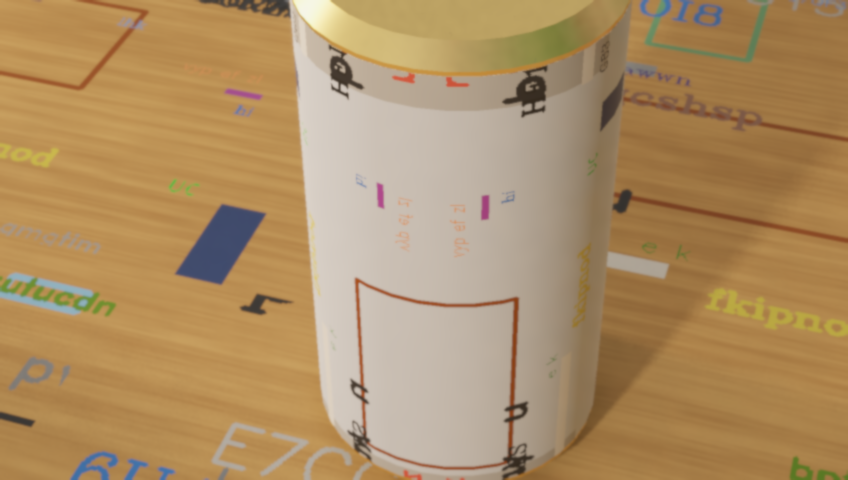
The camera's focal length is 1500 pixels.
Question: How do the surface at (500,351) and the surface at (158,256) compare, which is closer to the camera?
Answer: The surface at (500,351) is in front.

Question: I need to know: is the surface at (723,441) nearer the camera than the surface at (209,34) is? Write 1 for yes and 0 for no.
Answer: 1

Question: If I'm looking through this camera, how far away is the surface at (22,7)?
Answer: About 498 millimetres.

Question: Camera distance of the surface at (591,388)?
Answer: 348 millimetres or so.

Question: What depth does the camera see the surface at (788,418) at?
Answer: I'd estimate 358 millimetres.

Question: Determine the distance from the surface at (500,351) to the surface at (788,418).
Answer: About 88 millimetres, straight-line.

